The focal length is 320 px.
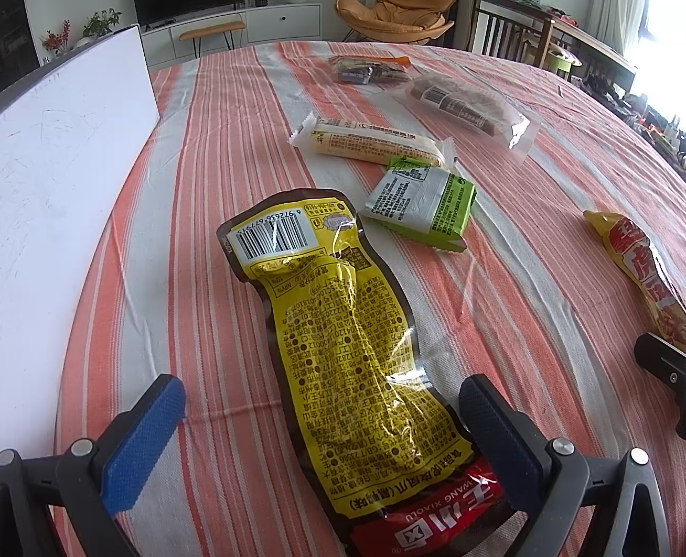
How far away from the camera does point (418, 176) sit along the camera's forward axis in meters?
0.175

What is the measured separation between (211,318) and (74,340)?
0.075 m

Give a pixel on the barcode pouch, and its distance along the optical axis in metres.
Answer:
(342, 343), 0.107 metres

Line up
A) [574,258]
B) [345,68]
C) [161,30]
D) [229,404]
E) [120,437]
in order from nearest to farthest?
[120,437] < [229,404] < [574,258] < [345,68] < [161,30]

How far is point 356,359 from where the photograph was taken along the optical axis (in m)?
0.104

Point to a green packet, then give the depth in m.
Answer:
(426, 204), 0.158 m

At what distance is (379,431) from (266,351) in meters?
0.054

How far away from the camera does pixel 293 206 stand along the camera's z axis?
0.138 m

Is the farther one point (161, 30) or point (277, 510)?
point (161, 30)

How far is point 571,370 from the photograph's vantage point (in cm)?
11.9

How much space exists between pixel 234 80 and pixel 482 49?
93.07 inches

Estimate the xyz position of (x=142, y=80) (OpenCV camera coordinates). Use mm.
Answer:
(-164, -169, 195)

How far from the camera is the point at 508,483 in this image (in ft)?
0.214

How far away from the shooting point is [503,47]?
5.161ft

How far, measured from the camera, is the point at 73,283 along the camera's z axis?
120 mm

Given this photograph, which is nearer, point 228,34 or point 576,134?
point 576,134

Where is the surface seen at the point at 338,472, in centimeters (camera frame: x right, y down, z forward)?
(0.0, 6.0, 8.8)

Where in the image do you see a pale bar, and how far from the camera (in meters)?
(367, 145), 0.190 meters

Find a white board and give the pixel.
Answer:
(17,197)

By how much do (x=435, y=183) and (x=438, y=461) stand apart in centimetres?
13.9

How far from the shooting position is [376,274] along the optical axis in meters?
0.129
